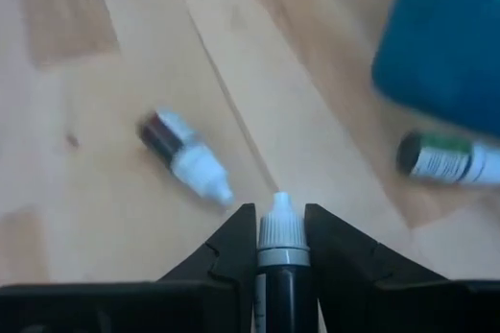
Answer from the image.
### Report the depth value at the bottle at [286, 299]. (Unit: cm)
8.0cm.

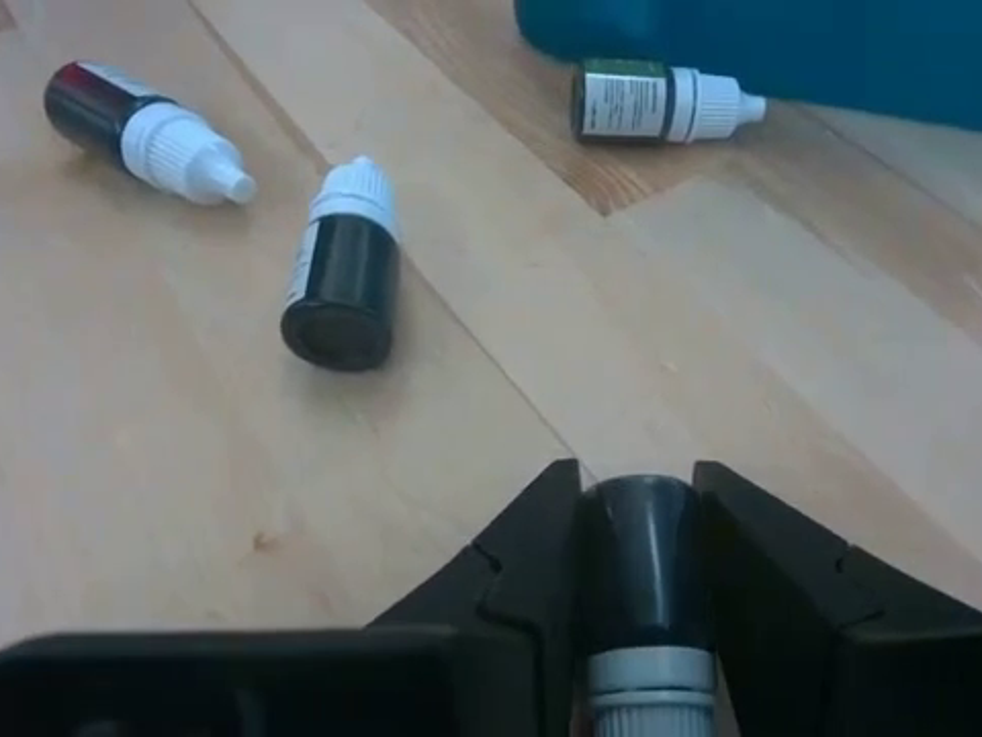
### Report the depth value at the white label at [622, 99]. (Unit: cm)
15.6cm.

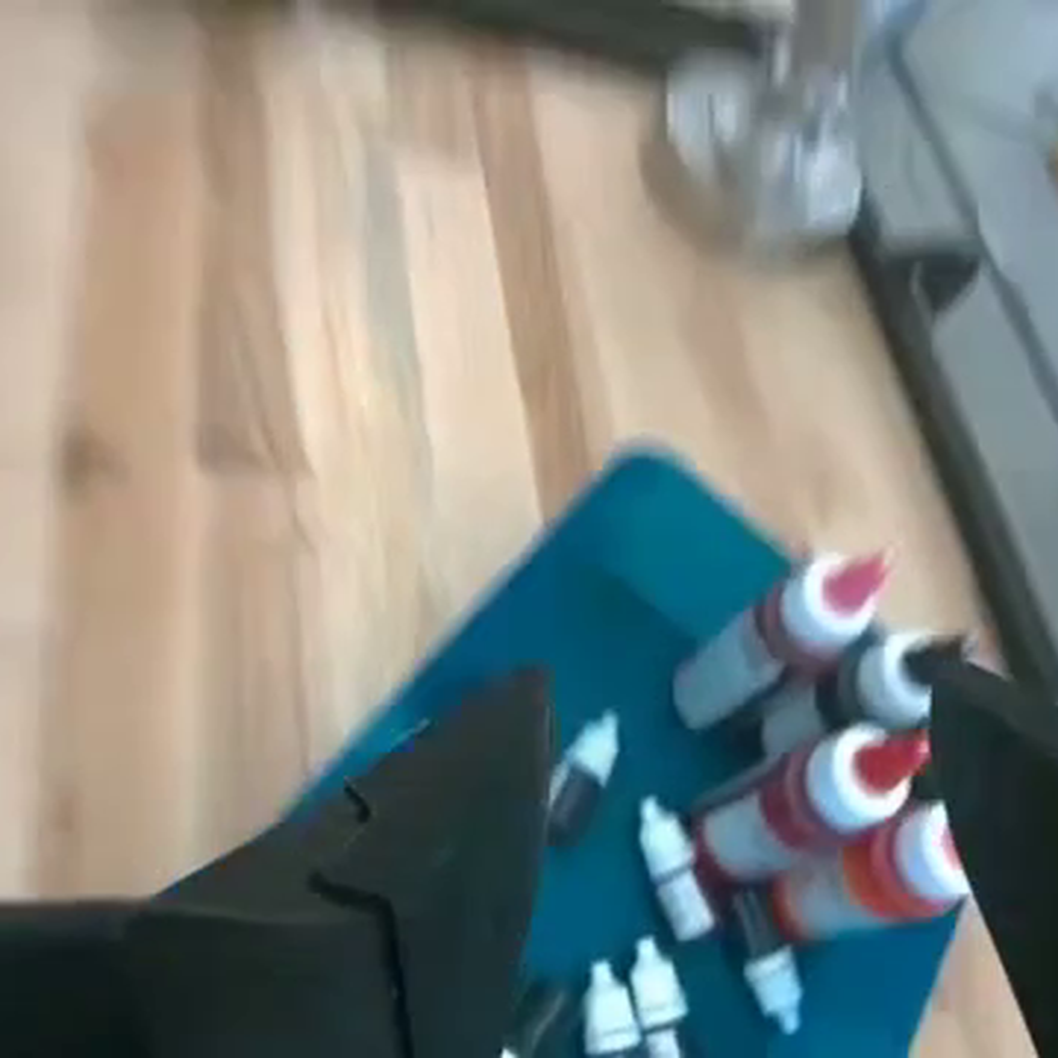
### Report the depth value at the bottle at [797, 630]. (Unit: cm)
31.3cm.

